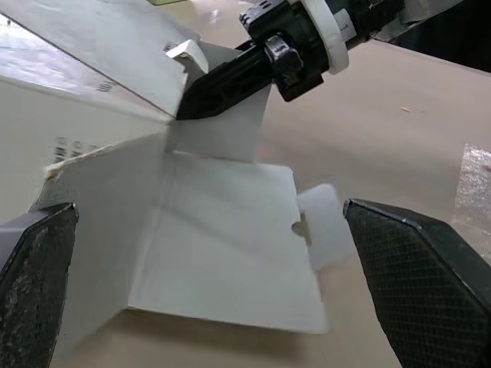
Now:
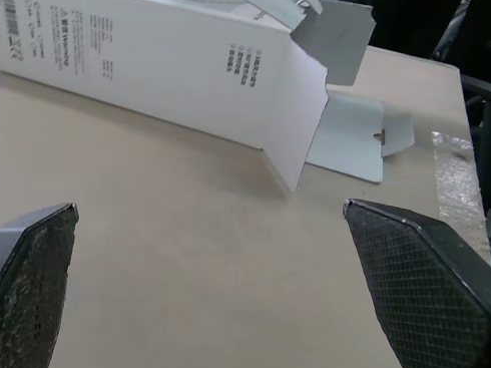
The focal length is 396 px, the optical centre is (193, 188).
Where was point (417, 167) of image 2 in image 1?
[441, 177]
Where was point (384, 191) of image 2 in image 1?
[400, 195]
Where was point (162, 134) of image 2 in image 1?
hidden
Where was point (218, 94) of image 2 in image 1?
hidden
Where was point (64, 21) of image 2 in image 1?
hidden
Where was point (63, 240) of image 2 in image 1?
on the gripper
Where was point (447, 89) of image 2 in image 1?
out of view
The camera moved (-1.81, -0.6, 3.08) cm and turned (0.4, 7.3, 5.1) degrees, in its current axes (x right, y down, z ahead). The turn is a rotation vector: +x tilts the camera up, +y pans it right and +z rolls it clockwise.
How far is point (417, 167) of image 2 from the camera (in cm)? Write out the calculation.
Match in image 1: (441, 177)
Lens distortion: small
Without the rotation = (441, 177) rotated by (-0.4, -7.3, -5.1) degrees = (374, 162)
Disparity in x = 374 - 417 = -43 px
Pixels from centre = 374 - 193 = 181 px
Depth = (focal length * move right - pixels from centre * move ahead) / disparity = (396 * (-1.81) - 181 * 3.08) / (-43) = (-716.76 - 557.48) / (-43) = -1274.24 / (-43) = 29.6 cm
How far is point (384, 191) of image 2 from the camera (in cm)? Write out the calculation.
Match in image 1: (400, 195)
Lens distortion: small
Without the rotation = (400, 195) rotated by (-0.4, -7.3, -5.1) degrees = (339, 182)
Disparity in x = 339 - 384 = -45 px
Pixels from centre = 339 - 193 = 146 px
Depth = (focal length * move right - pixels from centre * move ahead) / disparity = (396 * (-1.81) - 146 * 3.08) / (-45) = (-716.76 - 449.68) / (-45) = -1166.44 / (-45) = 25.9 cm
